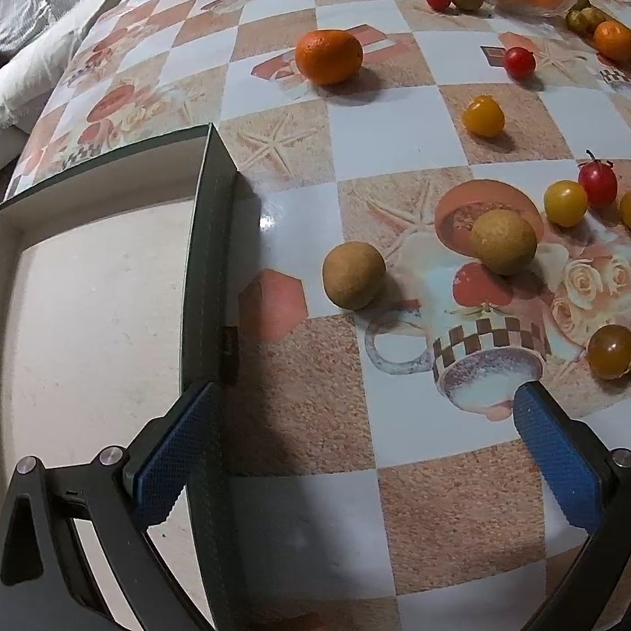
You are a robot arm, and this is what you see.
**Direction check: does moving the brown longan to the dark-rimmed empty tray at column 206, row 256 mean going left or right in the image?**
left

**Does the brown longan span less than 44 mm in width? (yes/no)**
Yes

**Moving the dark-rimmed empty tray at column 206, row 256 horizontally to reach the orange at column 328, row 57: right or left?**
right

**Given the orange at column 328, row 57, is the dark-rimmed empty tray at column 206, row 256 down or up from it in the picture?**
down

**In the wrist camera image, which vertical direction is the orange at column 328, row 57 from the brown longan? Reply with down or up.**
up

